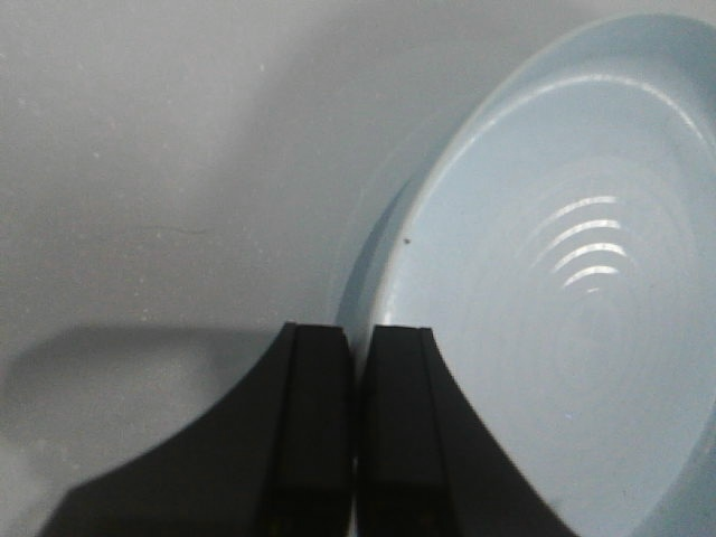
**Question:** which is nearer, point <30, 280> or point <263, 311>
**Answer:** Point <30, 280>.

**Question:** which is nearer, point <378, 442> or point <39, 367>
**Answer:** Point <378, 442>.

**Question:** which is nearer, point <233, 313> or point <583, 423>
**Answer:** Point <233, 313>.

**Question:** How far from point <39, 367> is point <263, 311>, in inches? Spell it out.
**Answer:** Two inches.

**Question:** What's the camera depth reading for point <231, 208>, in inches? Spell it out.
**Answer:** Five inches.

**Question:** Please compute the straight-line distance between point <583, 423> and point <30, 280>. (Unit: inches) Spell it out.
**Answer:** Six inches.

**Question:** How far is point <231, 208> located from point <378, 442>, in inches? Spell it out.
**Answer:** Three inches.

